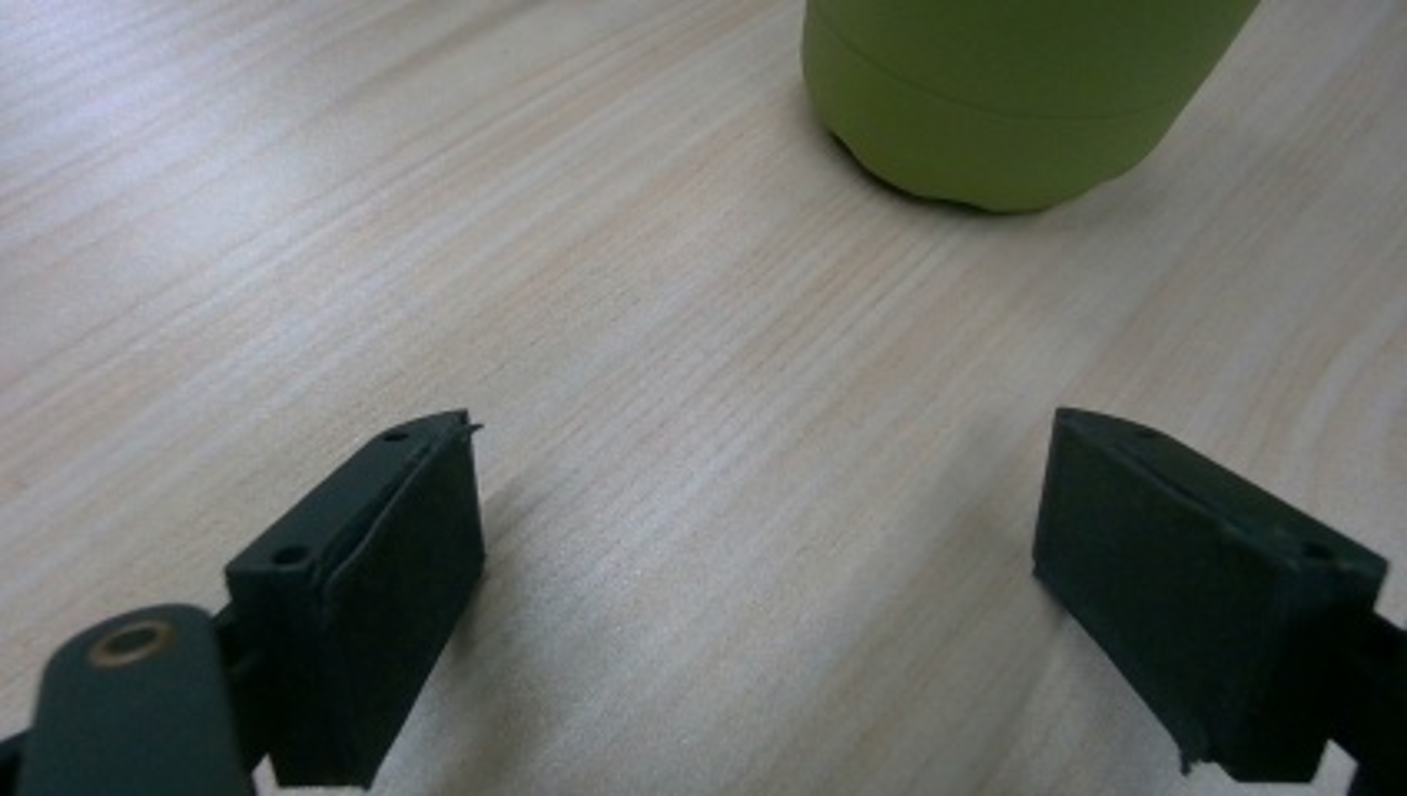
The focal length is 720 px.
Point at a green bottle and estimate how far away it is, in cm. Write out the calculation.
Location: (1000, 101)
Edge pixels: (817, 106), (1179, 106)
Size in the image = 1179 - 817 = 362 px
Real size ~ 5.9 cm
Distance from the camera = focal length * real size / size in the image = 720 * 5.9 / 362 = 11.7 cm
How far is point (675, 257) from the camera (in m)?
0.131
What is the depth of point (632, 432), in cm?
11.3
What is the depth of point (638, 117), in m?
0.148
